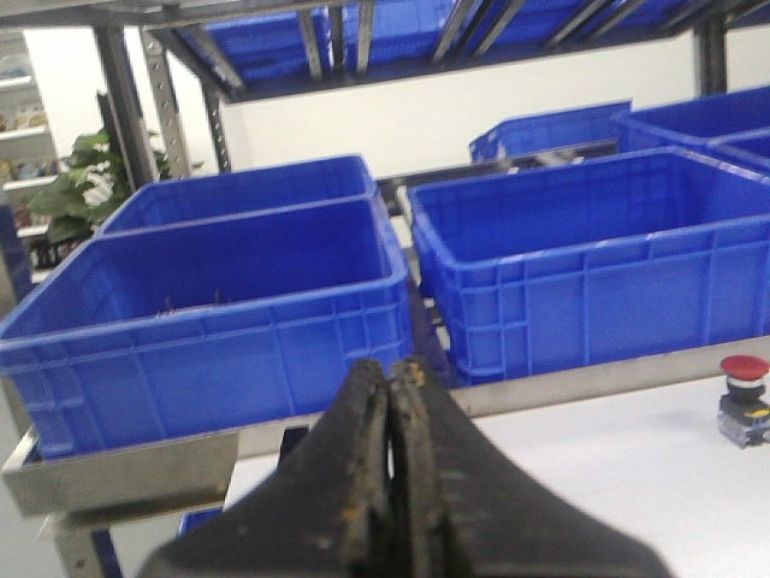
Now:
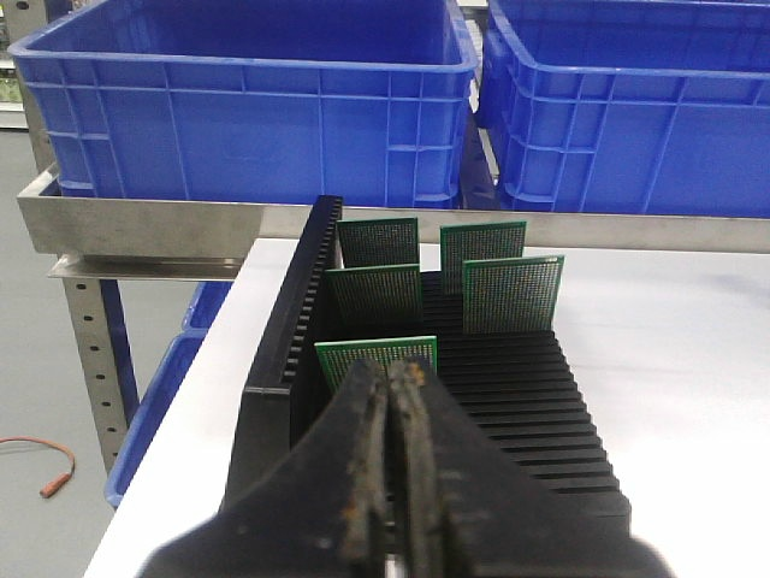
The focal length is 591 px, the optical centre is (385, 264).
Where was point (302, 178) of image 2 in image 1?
[270, 397]
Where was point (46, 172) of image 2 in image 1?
[26, 437]
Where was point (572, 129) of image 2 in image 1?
[501, 309]
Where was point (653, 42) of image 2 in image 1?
[560, 198]
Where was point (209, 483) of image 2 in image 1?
out of view
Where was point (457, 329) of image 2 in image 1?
hidden
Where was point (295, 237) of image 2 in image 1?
[273, 452]
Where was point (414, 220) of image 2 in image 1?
hidden
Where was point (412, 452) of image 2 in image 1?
on the gripper
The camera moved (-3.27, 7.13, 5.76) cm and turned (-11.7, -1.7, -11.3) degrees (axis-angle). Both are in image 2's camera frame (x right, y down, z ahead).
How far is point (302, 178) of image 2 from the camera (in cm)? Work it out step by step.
Same point in image 1: (270, 397)
Lens distortion: small
Without the rotation = (270, 397) rotated by (11.7, 1.7, 11.3) degrees = (279, 252)
Shift in y = 252 - 178 = 74 px
Pixels from centre = 252 - 264 = -12 px
Depth = (focal length * move down - pixels from centre * move ahead) / shift = (591 * 7.13 - (-12) * 5.76) / 74 = (4213.83 - (-69.12)) / 74 = 4282.95 / 74 = 57.9 cm
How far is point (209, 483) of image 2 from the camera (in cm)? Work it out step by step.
Same point in image 1: out of view, so can't triangulate
Estimated depth: about 33.3 cm
